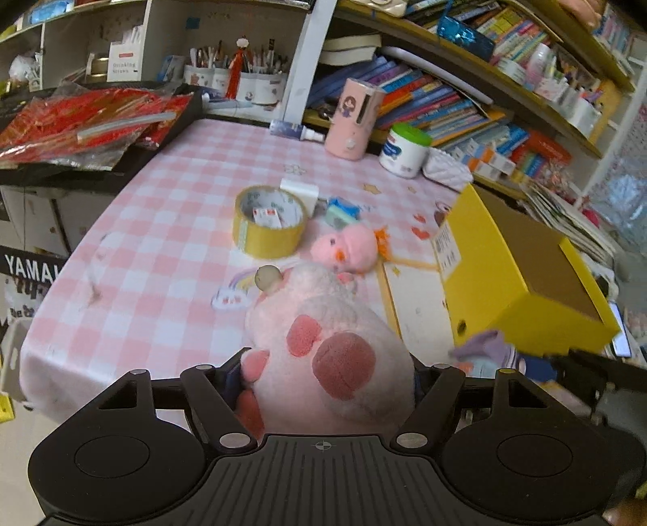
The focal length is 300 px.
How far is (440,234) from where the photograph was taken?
431 millimetres

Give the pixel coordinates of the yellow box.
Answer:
(522, 267)

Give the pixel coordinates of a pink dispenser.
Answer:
(356, 117)

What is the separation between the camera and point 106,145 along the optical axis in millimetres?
317

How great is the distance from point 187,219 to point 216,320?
6.01 inches

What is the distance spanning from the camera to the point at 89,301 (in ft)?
0.740

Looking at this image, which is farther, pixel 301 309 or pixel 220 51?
pixel 220 51

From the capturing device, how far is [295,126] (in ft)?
1.894

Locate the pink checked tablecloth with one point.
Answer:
(162, 243)

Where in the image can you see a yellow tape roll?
(269,221)

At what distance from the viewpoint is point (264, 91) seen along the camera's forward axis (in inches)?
26.80

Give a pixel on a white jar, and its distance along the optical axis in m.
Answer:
(404, 150), 0.562 m

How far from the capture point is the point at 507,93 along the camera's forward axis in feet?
2.060

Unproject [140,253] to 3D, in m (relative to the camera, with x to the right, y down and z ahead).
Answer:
(-0.199, -0.027, 0.283)

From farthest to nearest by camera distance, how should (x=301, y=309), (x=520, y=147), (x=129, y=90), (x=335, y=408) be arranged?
(x=520, y=147)
(x=129, y=90)
(x=301, y=309)
(x=335, y=408)

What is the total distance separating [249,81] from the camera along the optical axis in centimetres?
65.7

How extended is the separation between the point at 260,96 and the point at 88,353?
0.741 m

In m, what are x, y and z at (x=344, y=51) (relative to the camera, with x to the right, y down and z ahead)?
(0.043, -0.493, 0.521)

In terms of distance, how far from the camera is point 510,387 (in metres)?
0.079

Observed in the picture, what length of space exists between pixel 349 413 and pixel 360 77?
730mm

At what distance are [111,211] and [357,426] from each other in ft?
1.259

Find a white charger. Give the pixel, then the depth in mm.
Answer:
(299, 190), 371 mm

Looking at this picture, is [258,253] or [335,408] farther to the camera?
[258,253]
